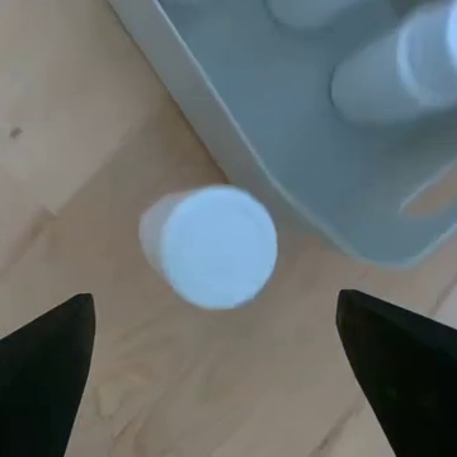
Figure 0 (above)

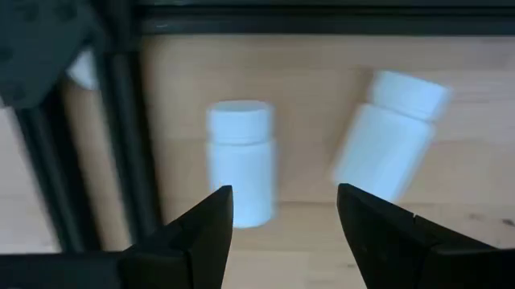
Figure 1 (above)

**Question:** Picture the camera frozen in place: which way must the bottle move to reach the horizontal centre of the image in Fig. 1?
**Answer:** left

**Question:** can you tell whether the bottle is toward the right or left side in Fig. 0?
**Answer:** right

